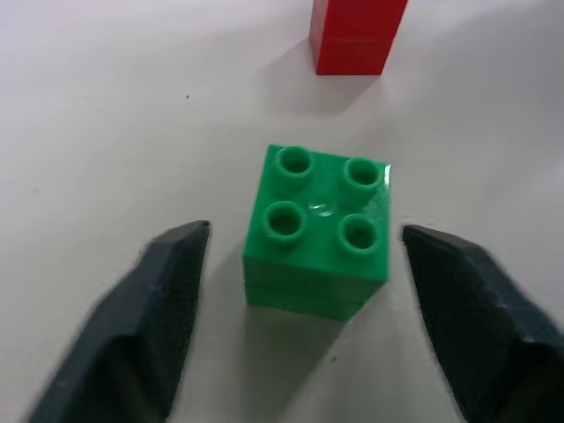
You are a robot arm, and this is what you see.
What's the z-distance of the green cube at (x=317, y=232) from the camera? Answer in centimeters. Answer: 8.5 centimeters.
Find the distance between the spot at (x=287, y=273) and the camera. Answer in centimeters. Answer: Estimated at 8.6 centimeters.
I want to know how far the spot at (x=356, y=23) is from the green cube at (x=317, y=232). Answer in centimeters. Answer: I'd say 10.9 centimeters.
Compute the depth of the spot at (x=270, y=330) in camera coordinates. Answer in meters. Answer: Roughly 0.105 meters.
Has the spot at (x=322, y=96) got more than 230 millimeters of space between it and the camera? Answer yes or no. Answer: No
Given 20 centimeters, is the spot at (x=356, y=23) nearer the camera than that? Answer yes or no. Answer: Yes
